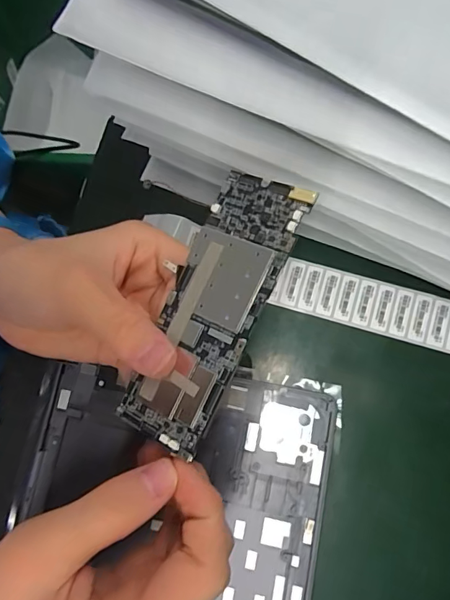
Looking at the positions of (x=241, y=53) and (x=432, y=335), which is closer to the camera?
(x=241, y=53)

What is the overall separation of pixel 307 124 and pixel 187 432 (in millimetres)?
148

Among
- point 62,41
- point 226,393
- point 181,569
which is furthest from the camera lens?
point 62,41

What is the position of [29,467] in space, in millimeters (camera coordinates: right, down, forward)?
(-114, 97, 251)

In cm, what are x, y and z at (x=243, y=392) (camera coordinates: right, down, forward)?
(1.1, 5.5, 26.0)

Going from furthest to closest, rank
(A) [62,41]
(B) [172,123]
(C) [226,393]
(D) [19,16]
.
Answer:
(A) [62,41] > (D) [19,16] > (C) [226,393] > (B) [172,123]

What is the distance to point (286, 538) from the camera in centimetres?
24.1

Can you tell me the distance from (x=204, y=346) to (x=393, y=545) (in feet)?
0.590

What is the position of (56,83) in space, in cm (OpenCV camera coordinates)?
(-27.9, -35.6, 73.1)

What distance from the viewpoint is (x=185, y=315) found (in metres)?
0.195

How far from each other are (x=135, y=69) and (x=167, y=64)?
0.086 ft

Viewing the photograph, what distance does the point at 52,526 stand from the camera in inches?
6.58

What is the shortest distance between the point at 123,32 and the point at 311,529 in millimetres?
274

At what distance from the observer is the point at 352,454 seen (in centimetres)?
27.0

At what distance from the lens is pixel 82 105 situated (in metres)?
0.746

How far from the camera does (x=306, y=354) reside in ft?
0.926

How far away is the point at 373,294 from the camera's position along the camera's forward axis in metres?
0.291

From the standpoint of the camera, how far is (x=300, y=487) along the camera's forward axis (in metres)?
0.245

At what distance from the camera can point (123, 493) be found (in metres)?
0.174

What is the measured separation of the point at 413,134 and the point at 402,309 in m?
0.129

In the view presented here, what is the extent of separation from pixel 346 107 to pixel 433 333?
15.7 cm

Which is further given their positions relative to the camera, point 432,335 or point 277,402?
point 432,335

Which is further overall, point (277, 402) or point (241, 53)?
point (277, 402)
